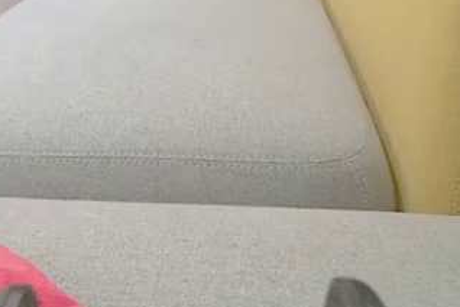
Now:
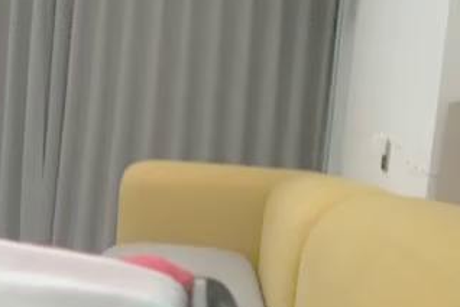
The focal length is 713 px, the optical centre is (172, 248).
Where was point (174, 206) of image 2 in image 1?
out of view
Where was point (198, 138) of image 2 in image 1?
out of view
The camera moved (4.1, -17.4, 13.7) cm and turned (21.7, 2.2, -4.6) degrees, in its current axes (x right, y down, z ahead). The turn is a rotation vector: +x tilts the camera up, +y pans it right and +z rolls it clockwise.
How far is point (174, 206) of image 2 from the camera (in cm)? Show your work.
In image 1: out of view, so can't triangulate
Estimated depth ≈ 288.7 cm
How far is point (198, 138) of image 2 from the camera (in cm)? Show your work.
In image 1: out of view, so can't triangulate
Estimated depth ≈ 372.1 cm
